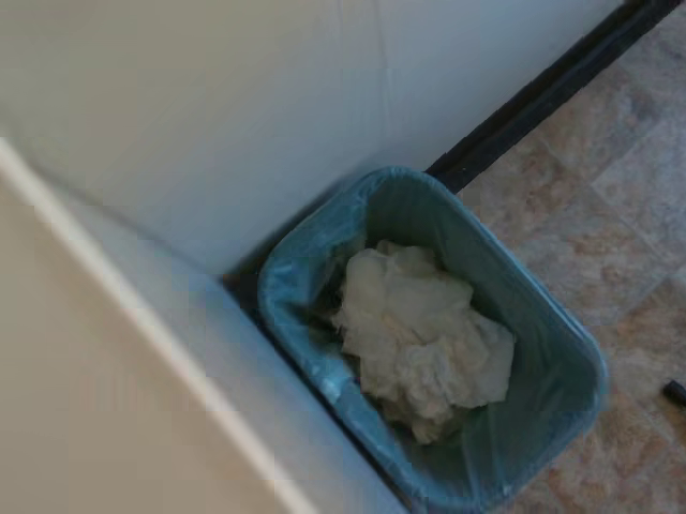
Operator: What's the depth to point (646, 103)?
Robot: 1.163 metres
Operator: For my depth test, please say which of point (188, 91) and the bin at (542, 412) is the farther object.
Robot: The bin at (542, 412)
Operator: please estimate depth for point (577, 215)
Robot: 1.127 metres
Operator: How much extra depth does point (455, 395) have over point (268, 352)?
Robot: 0.239 metres
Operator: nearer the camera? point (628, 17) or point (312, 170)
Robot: Point (312, 170)
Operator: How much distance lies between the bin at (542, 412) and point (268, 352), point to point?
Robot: 0.336 metres
